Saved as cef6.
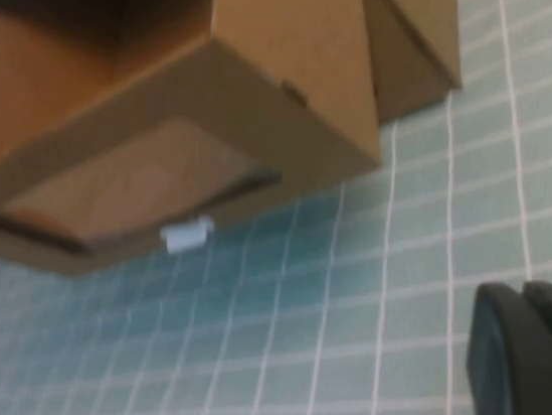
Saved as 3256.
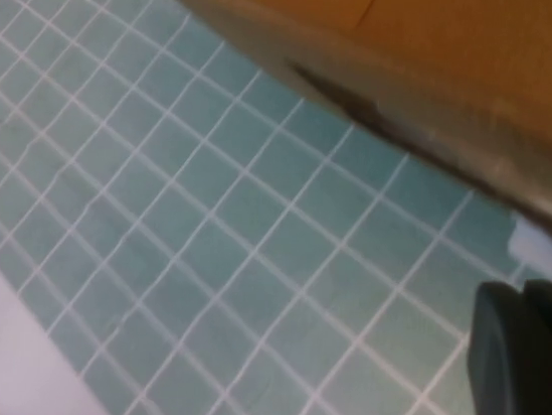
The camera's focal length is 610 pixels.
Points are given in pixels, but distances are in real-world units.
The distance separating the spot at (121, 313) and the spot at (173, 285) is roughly 4.2 cm.
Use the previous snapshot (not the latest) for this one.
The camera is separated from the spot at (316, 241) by 44.5 cm.
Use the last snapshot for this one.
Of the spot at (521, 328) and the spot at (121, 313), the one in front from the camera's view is the spot at (521, 328).
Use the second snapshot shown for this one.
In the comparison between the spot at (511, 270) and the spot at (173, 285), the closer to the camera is the spot at (511, 270).
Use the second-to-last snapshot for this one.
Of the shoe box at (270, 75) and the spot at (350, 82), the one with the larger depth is the spot at (350, 82).
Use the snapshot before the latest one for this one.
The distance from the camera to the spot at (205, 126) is 27.5 cm.
